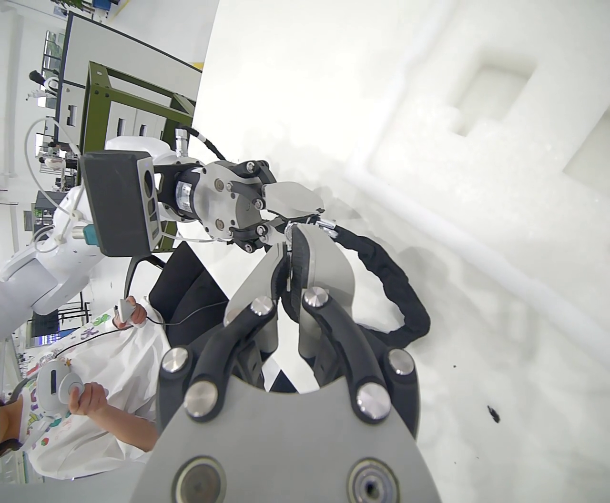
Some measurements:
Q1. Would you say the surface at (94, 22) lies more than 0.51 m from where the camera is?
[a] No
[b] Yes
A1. [b]

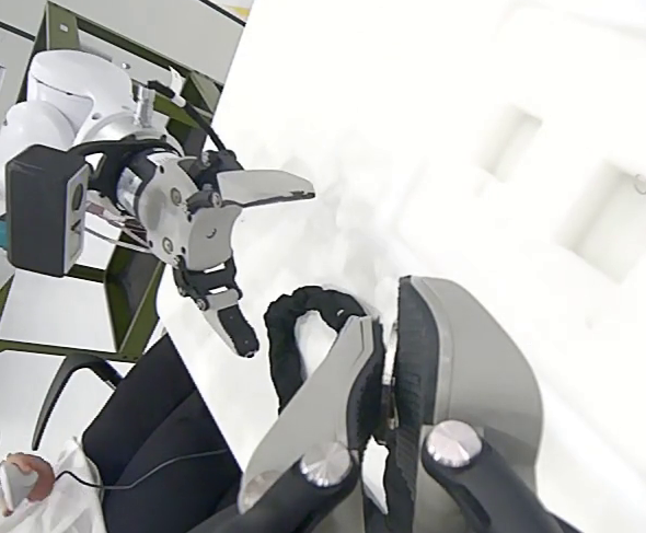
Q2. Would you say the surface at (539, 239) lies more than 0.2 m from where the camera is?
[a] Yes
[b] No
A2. [a]

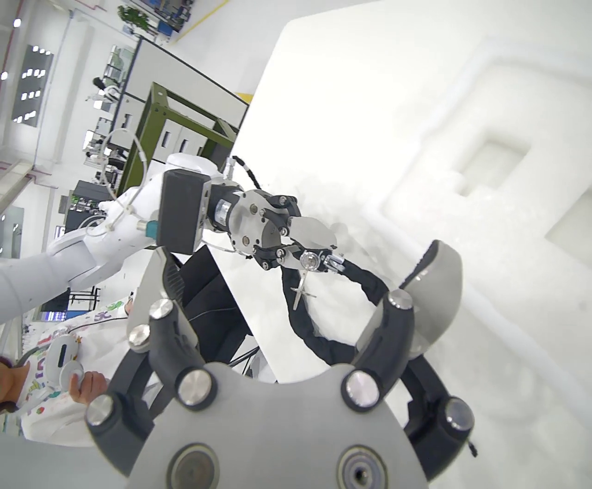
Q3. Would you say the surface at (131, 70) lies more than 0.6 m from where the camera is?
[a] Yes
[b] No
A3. [a]

